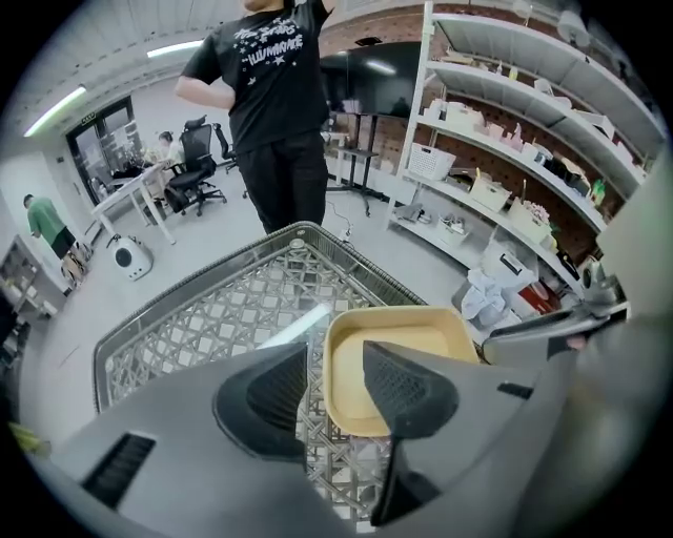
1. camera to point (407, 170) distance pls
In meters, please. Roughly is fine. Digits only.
1.05
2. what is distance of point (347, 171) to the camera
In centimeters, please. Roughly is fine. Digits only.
213
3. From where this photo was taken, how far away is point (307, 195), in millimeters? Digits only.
647
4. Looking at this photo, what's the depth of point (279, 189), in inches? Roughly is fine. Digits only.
24
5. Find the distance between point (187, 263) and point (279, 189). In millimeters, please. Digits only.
1227
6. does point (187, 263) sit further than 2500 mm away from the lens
nope
